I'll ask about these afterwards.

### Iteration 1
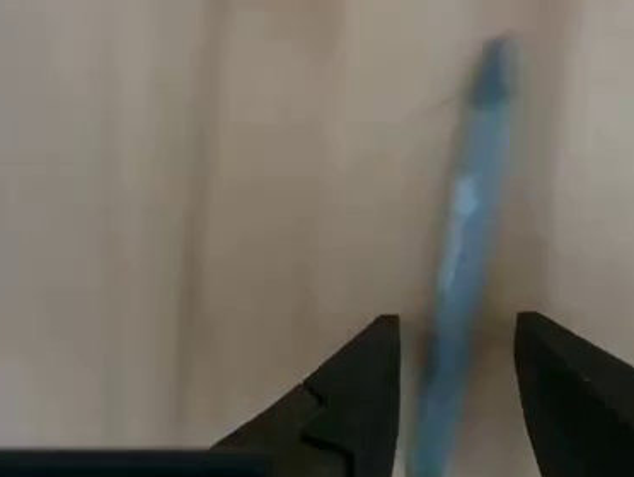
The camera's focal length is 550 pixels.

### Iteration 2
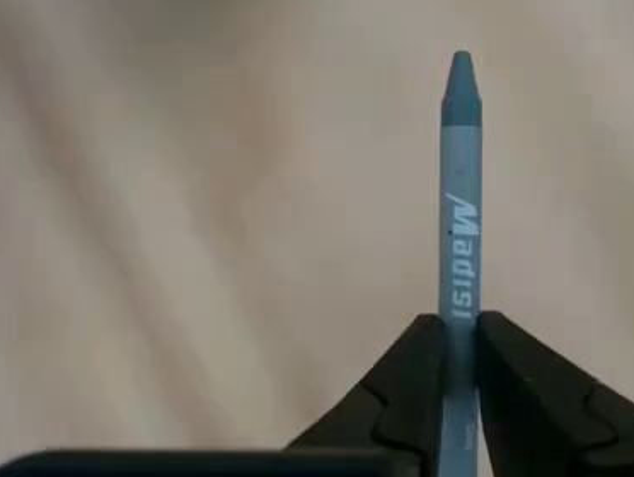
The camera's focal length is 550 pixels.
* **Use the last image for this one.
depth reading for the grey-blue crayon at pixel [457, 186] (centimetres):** 10
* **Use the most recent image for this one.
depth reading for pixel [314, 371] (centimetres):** 26
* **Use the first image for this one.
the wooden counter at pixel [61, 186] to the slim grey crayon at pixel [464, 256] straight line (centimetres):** 8
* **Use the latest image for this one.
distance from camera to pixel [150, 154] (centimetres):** 28
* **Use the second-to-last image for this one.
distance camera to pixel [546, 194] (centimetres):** 10
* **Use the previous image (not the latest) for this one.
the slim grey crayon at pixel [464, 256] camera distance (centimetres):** 11
